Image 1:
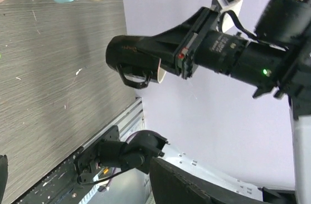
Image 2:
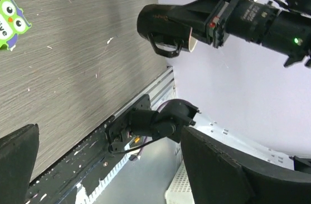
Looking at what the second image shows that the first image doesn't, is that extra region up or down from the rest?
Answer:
down
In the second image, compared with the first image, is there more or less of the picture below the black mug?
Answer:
more
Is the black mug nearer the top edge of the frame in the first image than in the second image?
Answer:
no
